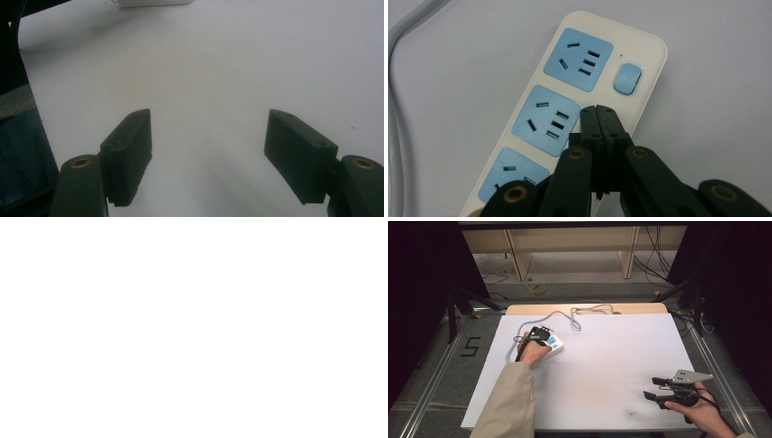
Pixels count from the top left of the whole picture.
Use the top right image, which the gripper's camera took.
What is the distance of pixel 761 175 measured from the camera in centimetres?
12.2

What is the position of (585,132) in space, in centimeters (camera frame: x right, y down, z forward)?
(0.2, 1.0, 8.0)

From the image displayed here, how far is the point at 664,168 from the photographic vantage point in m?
0.063

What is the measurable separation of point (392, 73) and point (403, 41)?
32 millimetres

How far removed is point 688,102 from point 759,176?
6.1cm

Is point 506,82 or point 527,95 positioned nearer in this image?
point 527,95

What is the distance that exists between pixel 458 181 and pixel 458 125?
0.044 metres

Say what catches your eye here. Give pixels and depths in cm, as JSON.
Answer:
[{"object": "blue switch", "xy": [626, 78], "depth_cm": 11.4}]

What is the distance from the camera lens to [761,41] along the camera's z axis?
13.8 cm

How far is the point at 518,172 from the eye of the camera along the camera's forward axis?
0.114 meters

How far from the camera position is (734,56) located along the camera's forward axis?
0.455ft

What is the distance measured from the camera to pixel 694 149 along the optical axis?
13.0cm

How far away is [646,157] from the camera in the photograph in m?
0.069

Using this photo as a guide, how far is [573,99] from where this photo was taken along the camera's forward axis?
117mm

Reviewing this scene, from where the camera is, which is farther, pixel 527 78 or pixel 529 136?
pixel 527 78

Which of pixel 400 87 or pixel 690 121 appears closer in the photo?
pixel 690 121

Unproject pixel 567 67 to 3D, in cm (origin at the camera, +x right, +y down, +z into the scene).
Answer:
(-0.8, -2.5, 12.2)

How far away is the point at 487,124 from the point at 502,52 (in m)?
0.061
